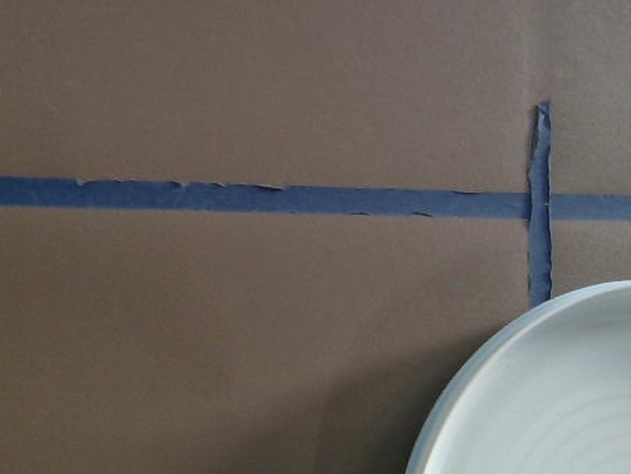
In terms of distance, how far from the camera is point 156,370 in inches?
8.38

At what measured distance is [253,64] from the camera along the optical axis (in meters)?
0.227

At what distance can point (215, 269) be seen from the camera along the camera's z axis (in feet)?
0.720

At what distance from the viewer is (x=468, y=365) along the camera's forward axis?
21.7 cm

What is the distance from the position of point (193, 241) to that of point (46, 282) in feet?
0.161

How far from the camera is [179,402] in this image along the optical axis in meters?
0.214

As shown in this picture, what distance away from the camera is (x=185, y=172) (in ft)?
0.720

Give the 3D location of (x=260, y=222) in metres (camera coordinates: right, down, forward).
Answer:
(-0.019, -0.005, 0.223)

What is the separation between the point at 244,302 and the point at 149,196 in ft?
0.157

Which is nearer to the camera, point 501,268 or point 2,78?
point 2,78

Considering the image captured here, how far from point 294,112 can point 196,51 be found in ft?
0.128

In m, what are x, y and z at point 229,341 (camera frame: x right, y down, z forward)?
(-0.029, 0.035, 0.218)

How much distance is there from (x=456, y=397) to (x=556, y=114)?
0.112 meters

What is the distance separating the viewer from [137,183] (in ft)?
0.709

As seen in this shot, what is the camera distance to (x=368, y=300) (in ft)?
0.752

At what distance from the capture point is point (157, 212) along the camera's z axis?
217 millimetres

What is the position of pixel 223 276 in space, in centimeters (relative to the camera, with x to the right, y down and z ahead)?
(-3.1, 1.3, 22.0)

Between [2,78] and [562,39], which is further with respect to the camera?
[562,39]

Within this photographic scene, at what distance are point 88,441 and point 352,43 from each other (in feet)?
0.533

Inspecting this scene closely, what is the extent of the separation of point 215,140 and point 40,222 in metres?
0.063
